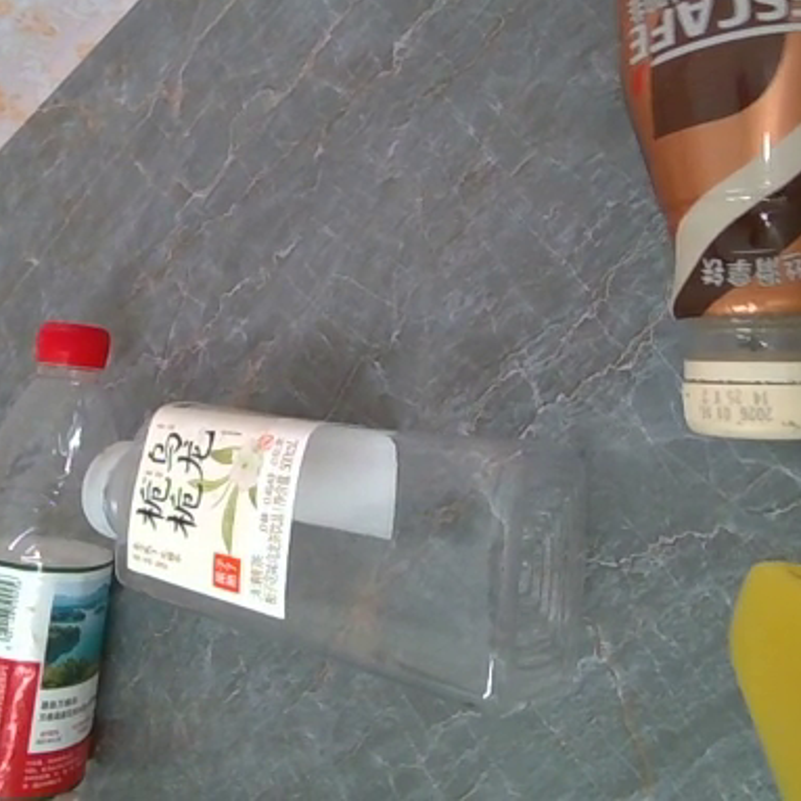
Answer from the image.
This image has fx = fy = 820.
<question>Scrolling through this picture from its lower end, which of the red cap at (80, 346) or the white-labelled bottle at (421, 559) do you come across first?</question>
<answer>the white-labelled bottle</answer>
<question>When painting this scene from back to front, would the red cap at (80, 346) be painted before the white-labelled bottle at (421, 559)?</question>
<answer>yes</answer>
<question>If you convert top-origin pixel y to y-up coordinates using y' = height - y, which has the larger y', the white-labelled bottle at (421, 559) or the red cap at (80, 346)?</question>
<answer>the red cap</answer>
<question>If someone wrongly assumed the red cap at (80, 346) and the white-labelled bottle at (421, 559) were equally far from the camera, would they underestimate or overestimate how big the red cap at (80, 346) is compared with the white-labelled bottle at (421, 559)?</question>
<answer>underestimate</answer>
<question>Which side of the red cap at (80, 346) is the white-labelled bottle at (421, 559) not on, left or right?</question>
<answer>left</answer>
